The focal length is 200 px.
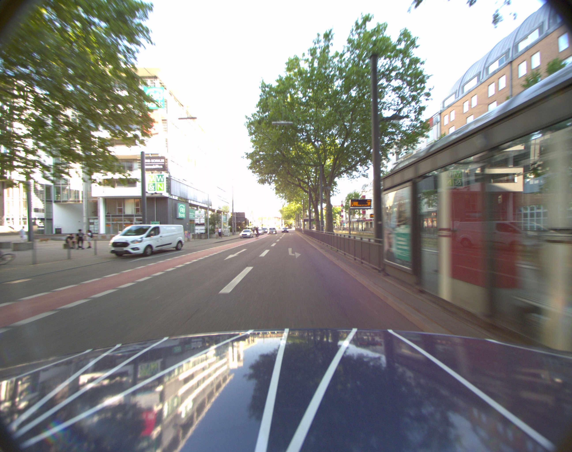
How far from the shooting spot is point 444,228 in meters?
3.22

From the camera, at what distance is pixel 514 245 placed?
2729 mm

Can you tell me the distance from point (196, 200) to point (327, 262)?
129 ft

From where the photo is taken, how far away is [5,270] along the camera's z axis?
29.2 feet

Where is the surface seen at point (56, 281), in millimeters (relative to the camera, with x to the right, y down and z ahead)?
(-8308, 1912, 7232)

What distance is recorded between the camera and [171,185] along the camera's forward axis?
1281 inches

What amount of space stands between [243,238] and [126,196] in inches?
765

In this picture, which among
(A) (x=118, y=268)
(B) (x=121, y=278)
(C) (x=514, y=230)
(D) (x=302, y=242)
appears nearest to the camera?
(C) (x=514, y=230)

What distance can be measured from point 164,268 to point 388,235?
29.8 ft

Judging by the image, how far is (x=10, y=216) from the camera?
35.4 m

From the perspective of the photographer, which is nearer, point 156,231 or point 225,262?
point 225,262

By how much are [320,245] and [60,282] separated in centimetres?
1355

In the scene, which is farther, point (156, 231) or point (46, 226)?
point (46, 226)

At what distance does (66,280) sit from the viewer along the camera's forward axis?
23.8 ft

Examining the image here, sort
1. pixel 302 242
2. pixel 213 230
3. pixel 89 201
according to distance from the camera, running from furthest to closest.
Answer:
pixel 89 201 > pixel 213 230 > pixel 302 242

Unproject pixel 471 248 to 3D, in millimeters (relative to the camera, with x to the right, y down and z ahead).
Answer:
(2772, 306, 3016)

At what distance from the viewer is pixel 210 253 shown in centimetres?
1369

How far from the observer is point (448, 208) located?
3.15 m

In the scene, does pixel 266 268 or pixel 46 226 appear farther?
pixel 46 226

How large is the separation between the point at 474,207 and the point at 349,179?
113ft

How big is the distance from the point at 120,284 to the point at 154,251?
6.96m

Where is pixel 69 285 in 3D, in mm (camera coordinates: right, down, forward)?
(-7254, 1896, 6685)

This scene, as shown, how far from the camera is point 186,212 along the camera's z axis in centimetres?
3798
